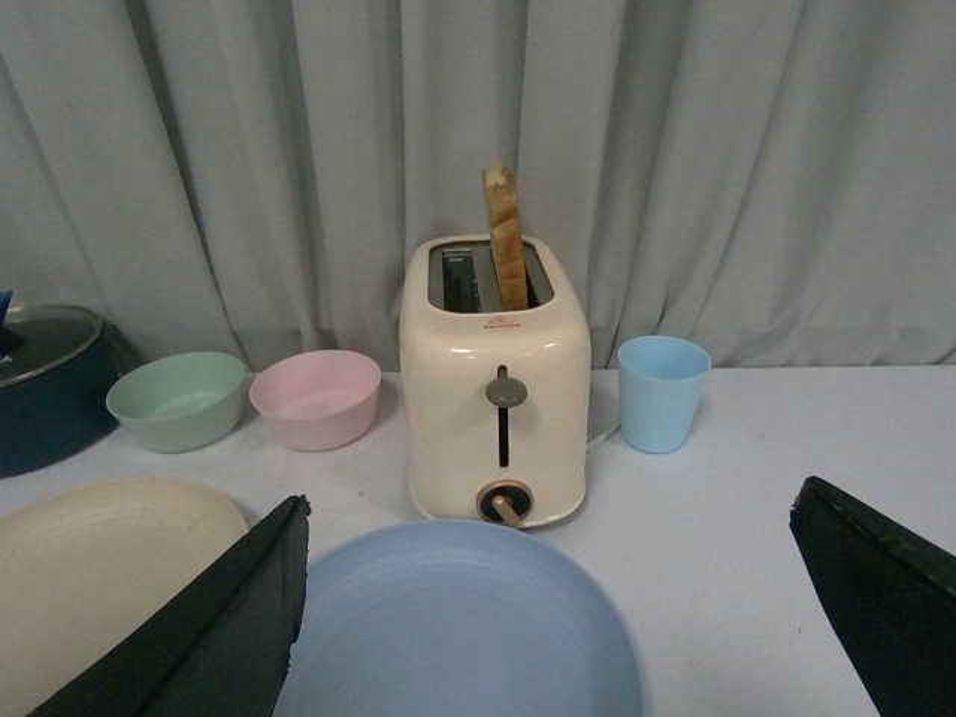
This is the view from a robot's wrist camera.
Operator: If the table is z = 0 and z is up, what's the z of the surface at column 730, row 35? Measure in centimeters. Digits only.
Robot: 31.5
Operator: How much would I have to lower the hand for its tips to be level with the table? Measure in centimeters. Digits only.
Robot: 25.9
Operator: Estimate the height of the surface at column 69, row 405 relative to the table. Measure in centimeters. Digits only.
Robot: 4.7
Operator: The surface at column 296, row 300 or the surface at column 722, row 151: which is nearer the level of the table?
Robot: surface at column 296, row 300
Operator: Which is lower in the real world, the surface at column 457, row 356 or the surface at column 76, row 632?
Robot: surface at column 76, row 632
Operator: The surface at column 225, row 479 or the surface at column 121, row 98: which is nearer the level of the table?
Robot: surface at column 225, row 479
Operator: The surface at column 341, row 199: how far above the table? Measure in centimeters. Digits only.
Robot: 19.6
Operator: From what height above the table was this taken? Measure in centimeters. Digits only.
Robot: 33.0
